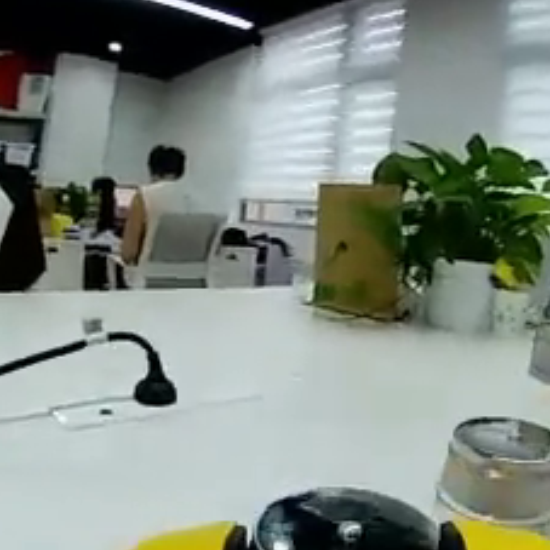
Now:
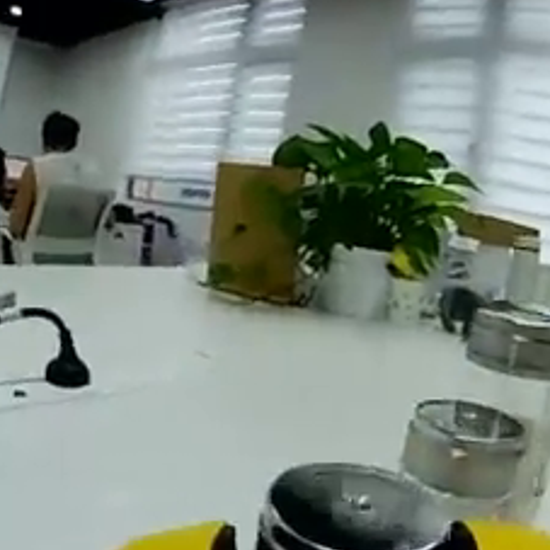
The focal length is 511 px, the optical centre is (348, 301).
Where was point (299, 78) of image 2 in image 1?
[403, 94]
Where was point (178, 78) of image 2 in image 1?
[282, 102]
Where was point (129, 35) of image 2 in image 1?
[230, 63]
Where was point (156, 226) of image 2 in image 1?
[269, 247]
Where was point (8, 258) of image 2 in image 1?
[120, 282]
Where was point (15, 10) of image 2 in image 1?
[114, 47]
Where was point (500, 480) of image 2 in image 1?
[541, 500]
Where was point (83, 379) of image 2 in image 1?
[170, 397]
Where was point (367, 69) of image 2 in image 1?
[467, 80]
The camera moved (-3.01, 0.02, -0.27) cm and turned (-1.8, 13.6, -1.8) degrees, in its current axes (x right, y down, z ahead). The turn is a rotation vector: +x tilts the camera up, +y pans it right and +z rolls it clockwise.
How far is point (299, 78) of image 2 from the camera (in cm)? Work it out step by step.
Match in image 1: (403, 94)
Lens distortion: too large to triangulate
Depth by eye ≈ 297.6 cm
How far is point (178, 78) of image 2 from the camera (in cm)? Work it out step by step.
Match in image 1: (282, 102)
Lens distortion: too large to triangulate
Depth by eye ≈ 360.3 cm
